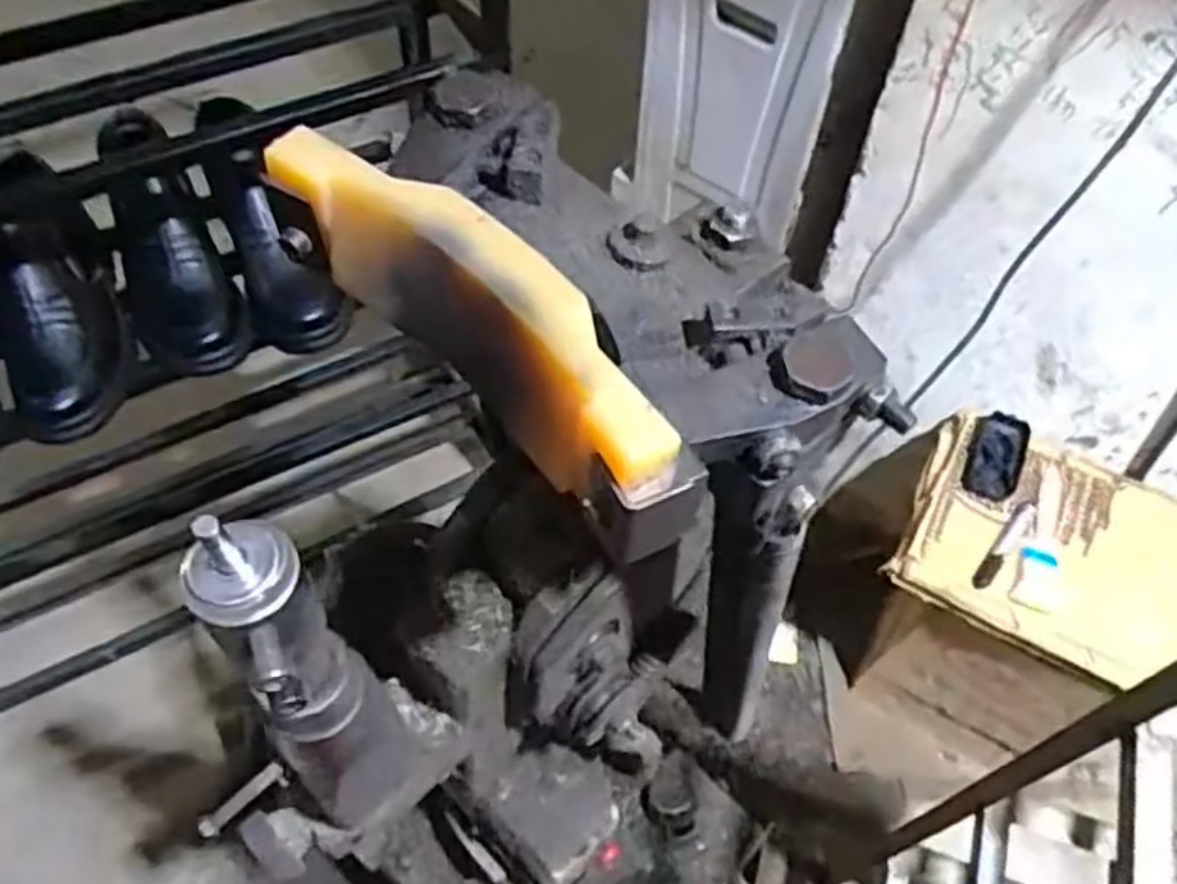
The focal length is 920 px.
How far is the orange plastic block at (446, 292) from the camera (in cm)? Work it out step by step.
Edges: (288, 131), (670, 483)
Real size ~ 19.7 cm
Apparent size = sqrt((670 - 288)**2 + (483 - 131)**2) = 519 px
Depth = focal length * real size / apparent size = 920 * 19.7 / 519 = 34.9 cm
